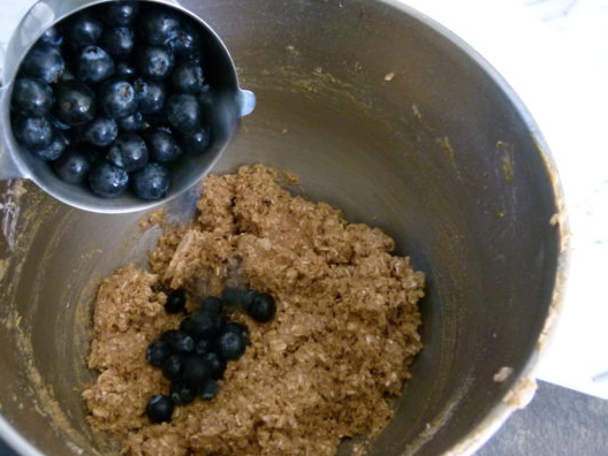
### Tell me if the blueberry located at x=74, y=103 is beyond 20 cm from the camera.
Yep

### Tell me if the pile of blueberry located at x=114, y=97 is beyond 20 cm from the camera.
Yep

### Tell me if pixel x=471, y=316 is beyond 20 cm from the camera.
Yep

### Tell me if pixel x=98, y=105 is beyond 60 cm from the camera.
Nope

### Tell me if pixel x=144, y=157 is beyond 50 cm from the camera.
Nope

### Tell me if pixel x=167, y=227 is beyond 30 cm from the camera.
Yep

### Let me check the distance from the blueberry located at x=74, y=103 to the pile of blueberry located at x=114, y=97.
1.3 cm

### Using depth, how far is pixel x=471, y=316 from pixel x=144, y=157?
13.3 cm

